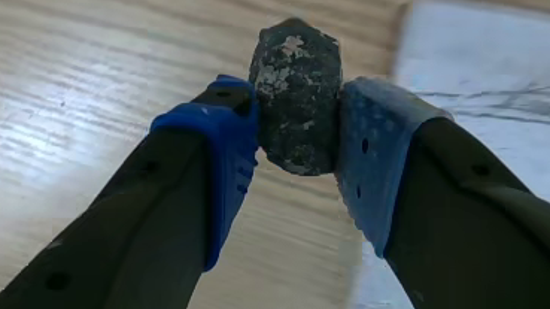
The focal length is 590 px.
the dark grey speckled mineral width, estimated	2.0 cm
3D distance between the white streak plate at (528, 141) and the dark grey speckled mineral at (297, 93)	5.5 cm
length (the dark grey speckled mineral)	3.8 cm
